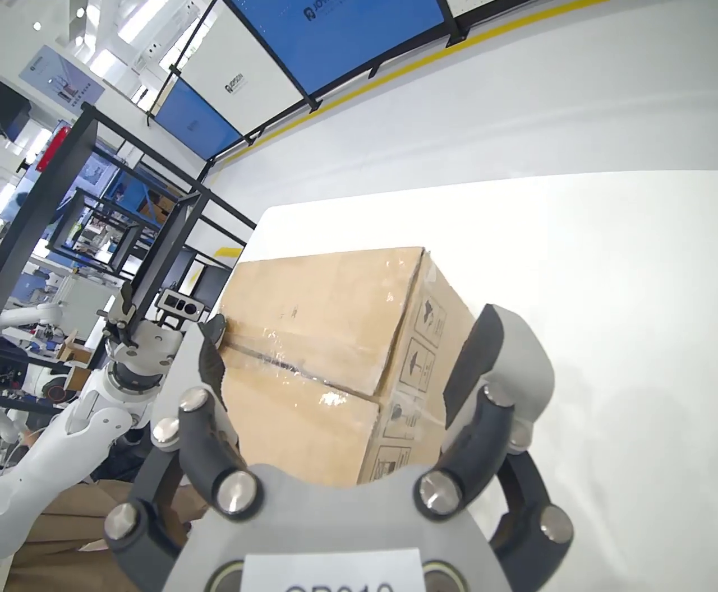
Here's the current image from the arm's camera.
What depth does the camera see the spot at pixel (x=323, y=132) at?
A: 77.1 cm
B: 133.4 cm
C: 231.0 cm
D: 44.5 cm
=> C
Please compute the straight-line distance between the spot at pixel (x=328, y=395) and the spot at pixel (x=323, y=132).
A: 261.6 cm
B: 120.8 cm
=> A
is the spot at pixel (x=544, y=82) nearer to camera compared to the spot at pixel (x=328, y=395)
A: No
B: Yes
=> A
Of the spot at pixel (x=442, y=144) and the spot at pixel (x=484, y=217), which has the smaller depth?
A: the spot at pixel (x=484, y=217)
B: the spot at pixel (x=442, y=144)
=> A
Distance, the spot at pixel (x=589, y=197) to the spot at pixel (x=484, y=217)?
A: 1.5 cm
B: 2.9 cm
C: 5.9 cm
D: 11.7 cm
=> D
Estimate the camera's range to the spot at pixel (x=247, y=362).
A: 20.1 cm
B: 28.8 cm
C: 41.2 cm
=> B
